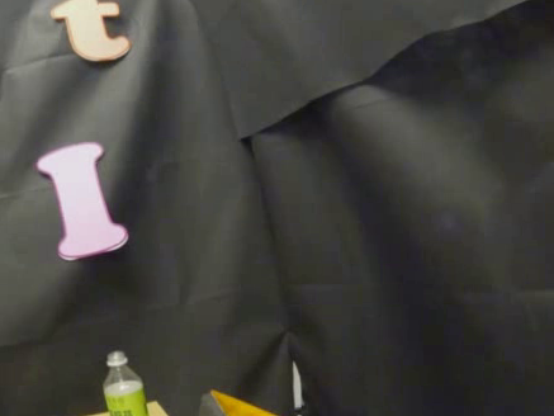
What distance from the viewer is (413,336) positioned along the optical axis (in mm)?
671

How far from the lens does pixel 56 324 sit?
761 mm

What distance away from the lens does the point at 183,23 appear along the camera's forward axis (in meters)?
1.096

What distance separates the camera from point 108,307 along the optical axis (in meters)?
0.831

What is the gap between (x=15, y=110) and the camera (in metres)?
0.817

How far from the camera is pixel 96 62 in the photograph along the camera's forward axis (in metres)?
0.951

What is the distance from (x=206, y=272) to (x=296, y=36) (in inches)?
25.17

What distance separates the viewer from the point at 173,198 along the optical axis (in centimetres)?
96.1

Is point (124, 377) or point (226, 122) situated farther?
point (226, 122)

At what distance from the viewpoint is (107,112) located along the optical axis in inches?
36.29

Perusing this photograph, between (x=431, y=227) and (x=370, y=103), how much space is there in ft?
0.813

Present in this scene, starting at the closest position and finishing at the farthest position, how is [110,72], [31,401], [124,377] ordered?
[124,377], [31,401], [110,72]

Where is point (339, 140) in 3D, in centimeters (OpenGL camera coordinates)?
(12.6, 14.1, -76.4)

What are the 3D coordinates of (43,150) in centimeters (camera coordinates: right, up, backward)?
(-53.5, 16.7, -83.3)

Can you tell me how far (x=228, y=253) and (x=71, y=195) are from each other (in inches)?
15.97

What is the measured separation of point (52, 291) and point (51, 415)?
34.4 cm

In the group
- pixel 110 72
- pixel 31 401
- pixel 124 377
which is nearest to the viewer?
pixel 124 377

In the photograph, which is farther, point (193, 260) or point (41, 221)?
point (193, 260)

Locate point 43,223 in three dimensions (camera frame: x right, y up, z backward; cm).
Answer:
(-51.4, -3.6, -79.3)

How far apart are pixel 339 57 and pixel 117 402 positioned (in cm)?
75.8

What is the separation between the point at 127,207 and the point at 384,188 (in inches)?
22.67

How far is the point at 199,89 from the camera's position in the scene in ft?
3.444
